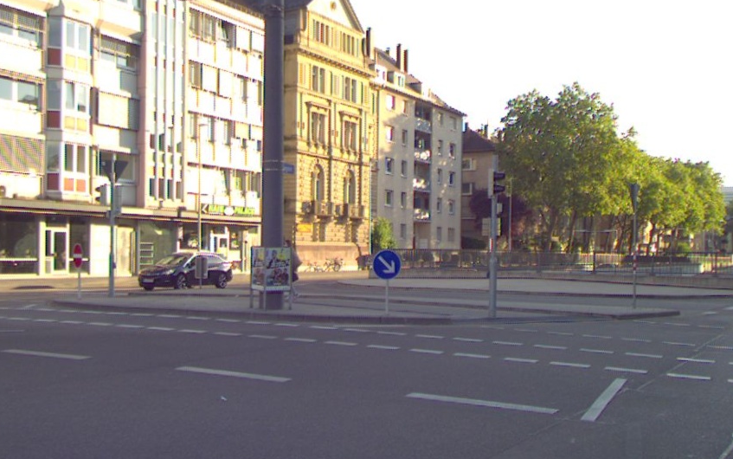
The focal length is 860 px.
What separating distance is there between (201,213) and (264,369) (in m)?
41.3

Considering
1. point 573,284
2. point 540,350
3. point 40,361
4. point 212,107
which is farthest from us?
point 212,107

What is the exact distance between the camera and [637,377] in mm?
10623

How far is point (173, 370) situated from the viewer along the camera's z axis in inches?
381

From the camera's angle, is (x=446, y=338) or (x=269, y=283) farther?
(x=269, y=283)

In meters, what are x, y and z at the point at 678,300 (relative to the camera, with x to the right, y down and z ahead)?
(9.52, 2.15, 27.53)

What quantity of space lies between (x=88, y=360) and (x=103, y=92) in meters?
37.0

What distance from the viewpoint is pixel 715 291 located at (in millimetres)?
32092

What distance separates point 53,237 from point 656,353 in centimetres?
3496

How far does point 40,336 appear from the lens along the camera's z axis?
1265 cm

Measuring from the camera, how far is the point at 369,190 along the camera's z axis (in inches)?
2806

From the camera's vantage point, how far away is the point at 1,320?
15.0 metres

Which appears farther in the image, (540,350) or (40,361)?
(540,350)

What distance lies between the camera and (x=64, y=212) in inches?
1674

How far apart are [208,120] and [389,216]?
1231 inches

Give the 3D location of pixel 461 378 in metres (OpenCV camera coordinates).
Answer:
(1.05, 1.62, 9.78)

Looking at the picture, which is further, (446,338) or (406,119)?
(406,119)

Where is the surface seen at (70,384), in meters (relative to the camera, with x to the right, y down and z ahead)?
(-3.07, 1.54, 8.61)

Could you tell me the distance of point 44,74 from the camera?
41.1 meters

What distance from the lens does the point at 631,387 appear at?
32.0 feet

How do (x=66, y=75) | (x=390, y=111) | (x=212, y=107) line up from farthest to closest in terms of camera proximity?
(x=390, y=111), (x=212, y=107), (x=66, y=75)

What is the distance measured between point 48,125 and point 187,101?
33.4 feet

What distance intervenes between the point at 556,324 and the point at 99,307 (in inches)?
378
